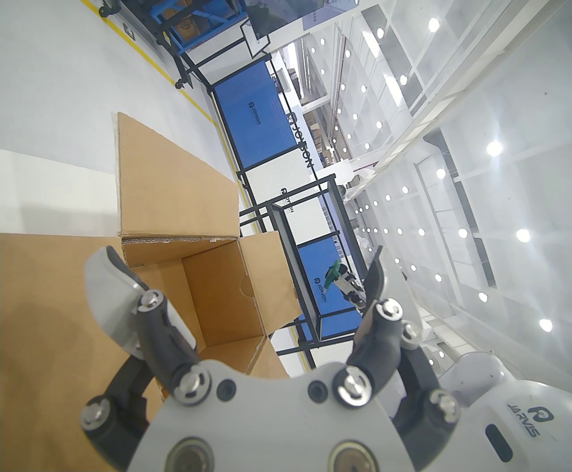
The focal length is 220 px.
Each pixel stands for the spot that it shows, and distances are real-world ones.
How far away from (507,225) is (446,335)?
100.08 inches

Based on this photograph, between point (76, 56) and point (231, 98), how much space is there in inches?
96.81

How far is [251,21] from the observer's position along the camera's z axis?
2035mm

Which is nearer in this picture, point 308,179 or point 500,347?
point 308,179

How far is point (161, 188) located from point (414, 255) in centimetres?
652.0

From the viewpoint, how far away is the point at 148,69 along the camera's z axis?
1804 mm

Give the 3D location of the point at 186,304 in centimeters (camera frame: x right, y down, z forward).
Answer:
(-19.3, 14.3, 47.0)

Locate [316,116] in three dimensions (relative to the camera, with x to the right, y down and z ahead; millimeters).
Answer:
(1118, -3213, 5511)

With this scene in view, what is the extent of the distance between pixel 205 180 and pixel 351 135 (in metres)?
6.247

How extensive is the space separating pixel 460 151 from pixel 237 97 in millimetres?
4146

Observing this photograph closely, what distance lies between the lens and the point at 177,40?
2.371 metres

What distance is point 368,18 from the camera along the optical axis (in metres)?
3.597

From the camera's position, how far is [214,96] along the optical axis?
3263 millimetres

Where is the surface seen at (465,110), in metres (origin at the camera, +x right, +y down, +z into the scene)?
(3.435, -2.318, 3.549)

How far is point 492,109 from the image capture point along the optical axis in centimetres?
313.4

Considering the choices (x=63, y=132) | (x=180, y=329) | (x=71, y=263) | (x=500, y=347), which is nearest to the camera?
(x=180, y=329)

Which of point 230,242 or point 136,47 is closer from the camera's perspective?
point 230,242

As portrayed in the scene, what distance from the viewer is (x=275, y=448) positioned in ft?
0.150

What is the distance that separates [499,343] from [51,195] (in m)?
6.198

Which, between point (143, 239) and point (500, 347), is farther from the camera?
point (500, 347)

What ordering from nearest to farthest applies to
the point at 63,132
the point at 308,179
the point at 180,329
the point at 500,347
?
the point at 180,329
the point at 63,132
the point at 308,179
the point at 500,347

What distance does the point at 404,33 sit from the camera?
3.338 metres

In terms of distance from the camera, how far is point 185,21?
2274mm
